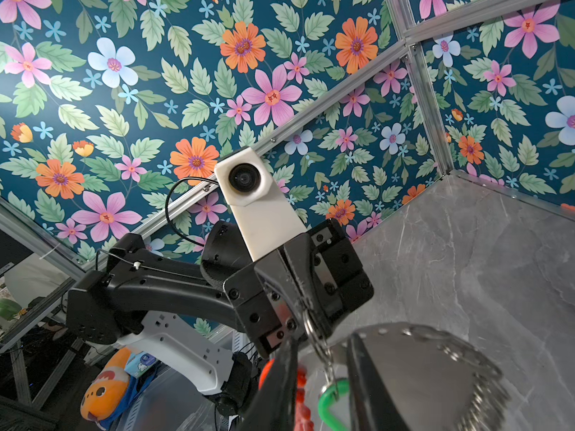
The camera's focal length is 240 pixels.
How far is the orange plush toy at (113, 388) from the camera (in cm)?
75.6
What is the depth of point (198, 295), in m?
0.287
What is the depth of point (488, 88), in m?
0.536
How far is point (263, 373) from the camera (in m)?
0.071
